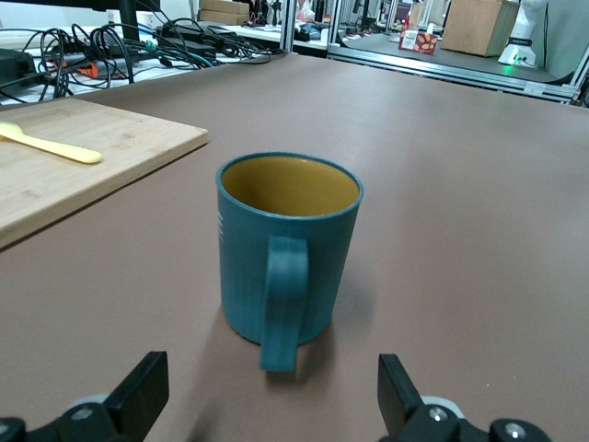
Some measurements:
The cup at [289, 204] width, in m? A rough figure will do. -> Around 0.07 m across.
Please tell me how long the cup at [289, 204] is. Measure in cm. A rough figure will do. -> I'd guess 13 cm.
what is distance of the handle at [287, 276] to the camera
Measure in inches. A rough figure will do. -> Roughly 6 in from the viewpoint.
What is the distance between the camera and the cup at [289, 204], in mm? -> I'd say 238 mm.
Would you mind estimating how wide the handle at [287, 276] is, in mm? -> Approximately 17 mm.
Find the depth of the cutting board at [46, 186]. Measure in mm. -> Around 311 mm.
